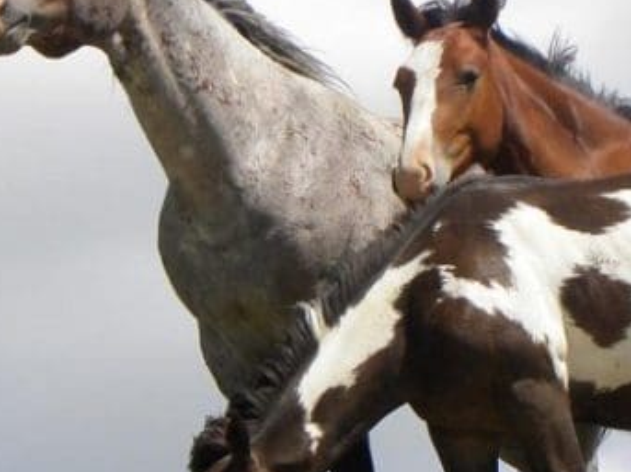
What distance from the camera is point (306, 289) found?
9.40 metres

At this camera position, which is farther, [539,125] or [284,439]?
[539,125]

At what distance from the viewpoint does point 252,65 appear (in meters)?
9.86

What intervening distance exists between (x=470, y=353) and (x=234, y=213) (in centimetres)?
172

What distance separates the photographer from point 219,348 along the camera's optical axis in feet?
31.5

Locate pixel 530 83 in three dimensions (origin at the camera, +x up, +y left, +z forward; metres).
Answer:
(0.64, -0.90, 10.10)

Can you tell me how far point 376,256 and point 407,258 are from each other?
139 millimetres

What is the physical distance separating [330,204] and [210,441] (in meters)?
1.57

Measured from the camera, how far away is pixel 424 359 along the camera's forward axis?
27.0 feet

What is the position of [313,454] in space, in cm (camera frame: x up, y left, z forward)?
(-75, 1, 827)

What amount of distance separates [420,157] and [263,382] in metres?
1.32

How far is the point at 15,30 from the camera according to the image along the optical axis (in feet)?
30.9

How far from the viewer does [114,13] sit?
9609 mm

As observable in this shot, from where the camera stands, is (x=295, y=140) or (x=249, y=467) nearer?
(x=249, y=467)

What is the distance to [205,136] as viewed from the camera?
378 inches

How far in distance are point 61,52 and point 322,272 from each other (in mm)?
1369

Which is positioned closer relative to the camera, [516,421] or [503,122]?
[516,421]

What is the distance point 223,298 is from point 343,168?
74 centimetres

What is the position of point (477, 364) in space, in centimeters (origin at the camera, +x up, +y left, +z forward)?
(-43, -54, 808)

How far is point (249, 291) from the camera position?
943 centimetres

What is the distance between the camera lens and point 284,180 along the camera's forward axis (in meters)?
9.55
